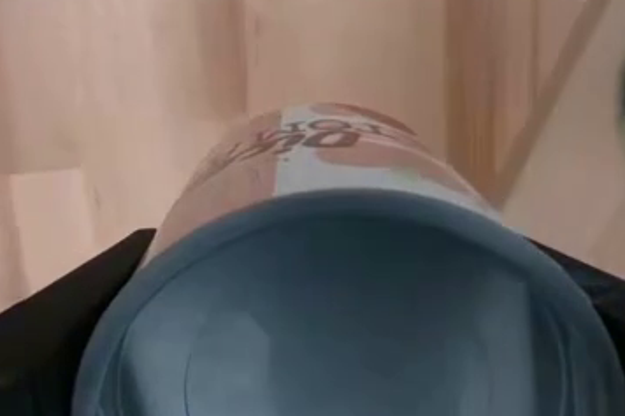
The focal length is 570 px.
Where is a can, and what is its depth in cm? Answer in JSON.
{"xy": [341, 325], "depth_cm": 6.9}
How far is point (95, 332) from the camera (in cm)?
6.9
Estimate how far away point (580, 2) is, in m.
0.31
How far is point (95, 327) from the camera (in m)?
0.07
